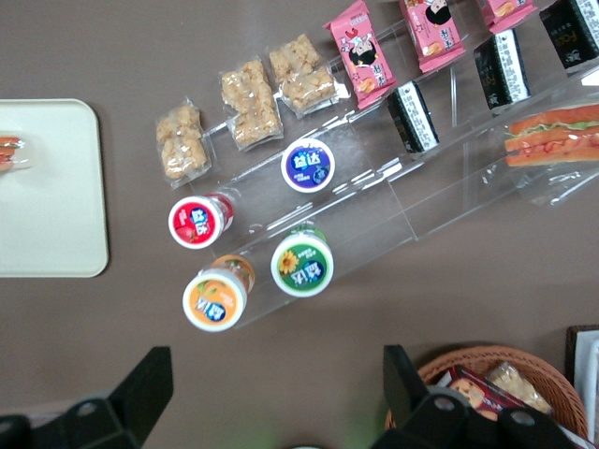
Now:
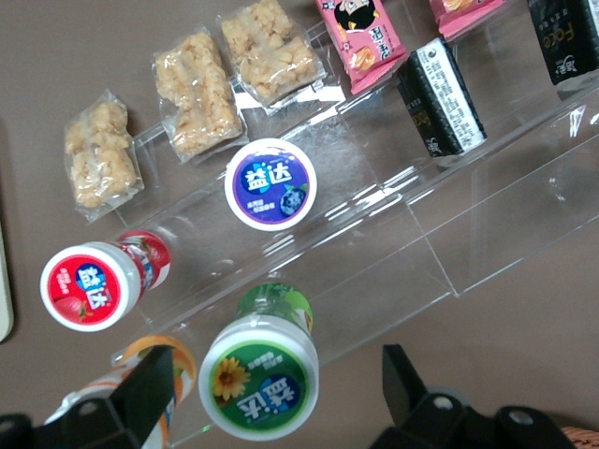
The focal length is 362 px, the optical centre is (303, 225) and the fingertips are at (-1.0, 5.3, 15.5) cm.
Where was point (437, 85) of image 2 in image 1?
[409, 109]
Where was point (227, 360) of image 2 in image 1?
[287, 252]
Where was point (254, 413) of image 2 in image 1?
[299, 281]
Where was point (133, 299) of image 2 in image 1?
[220, 231]
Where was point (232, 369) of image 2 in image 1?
[290, 256]
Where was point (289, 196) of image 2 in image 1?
[318, 172]
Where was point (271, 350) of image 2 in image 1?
[310, 247]
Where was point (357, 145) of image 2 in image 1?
[360, 143]
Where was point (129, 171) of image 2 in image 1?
[203, 154]
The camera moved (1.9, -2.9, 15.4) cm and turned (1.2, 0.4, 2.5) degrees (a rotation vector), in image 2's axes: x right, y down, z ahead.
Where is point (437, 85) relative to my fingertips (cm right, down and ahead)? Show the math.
In image 1: (409, 109)
Lens distortion: small
Corrected for the turn = (409, 109) rotated by (-1.2, -0.4, -2.5) degrees = (401, 113)
Disparity in x = 401 - 437 = -36 px
Pixels from centre = 401 - 303 = 98 px
Depth = (focal length × move right - pixels from centre × move ahead) / disparity = (362 × 1.9 - 98 × 15.4) / (-36) = (687.8 - 1509.2) / (-36) = -821.4 / (-36) = 22.8 cm
Right of the camera = (x - centre x) × depth / focal length = (437 - 303) × 22.8 / 362 = 8.4 cm
Down from the camera = (y - centre y) × depth / focal length = (85 - 225) × 22.8 / 362 = -8.8 cm
From the fingertips = (right, down, depth) - fingertips = (8.4, -8.8, 22.8) - (-1.0, 5.3, 15.5) = (9.4, -14.1, 7.3) cm
Would closing now pinch that exact spot? no
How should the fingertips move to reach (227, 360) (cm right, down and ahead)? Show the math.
In image 1: (287, 252)
Lens distortion: small
Corrected for the turn = (287, 252) rotated by (-1.2, -0.4, -2.5) degrees = (286, 260)
Disparity in y = 260 - 360 = -100 px
Pixels from centre = 260 - 225 = 35 px
Depth = (focal length × move down - pixels from centre × move ahead) / disparity = (362 × (-2.9) - 35 × 15.4) / (-100) = (-1049.8 - 539) / (-100) = -1588.8 / (-100) = 15.9 cm
Right of the camera = (x - centre x) × depth / focal length = (227 - 303) × 15.9 / 362 = -3.3 cm
Down from the camera = (y - centre y) × depth / focal length = (360 - 225) × 15.9 / 362 = 5.9 cm
From the fingertips = (right, down, depth) - fingertips = (-3.3, 5.9, 15.9) - (-1.0, 5.3, 15.5) = (-2.3, 0.6, 0.4) cm
Would closing now pinch that exact spot? maybe
